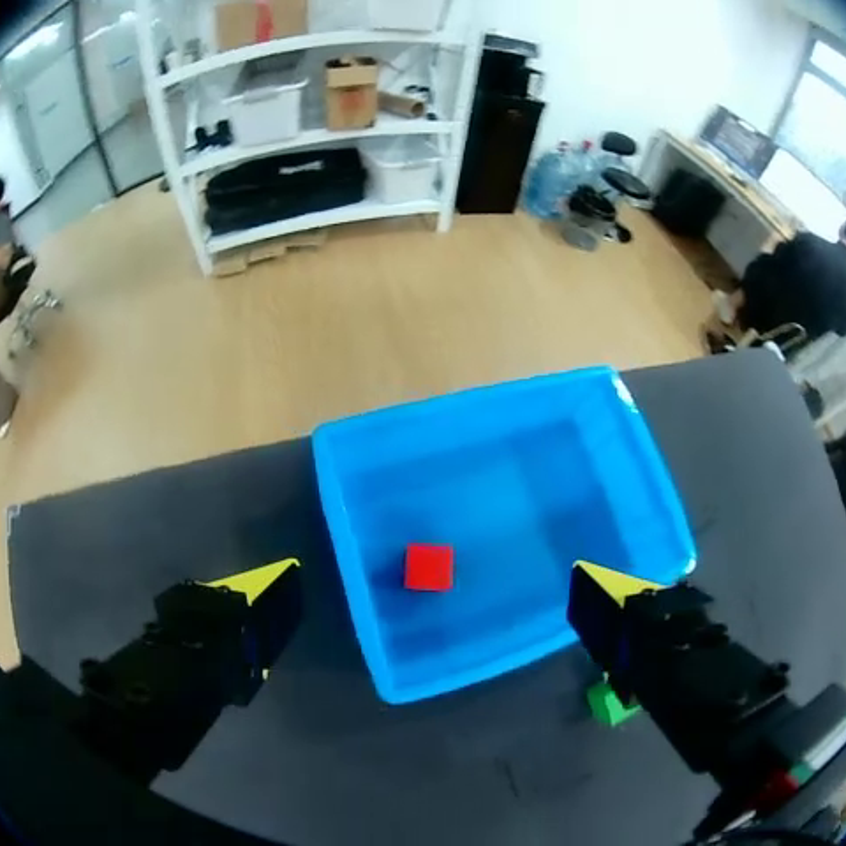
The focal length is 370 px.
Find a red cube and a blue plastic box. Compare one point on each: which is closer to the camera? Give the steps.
Red cube: pixel (427, 559), depth ≈ 22.5 cm
Blue plastic box: pixel (536, 474), depth ≈ 29.2 cm
Depths: 22.5 < 29.2
Answer: red cube
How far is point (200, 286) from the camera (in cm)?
128.1
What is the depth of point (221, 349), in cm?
115.1
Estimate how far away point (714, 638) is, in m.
0.048
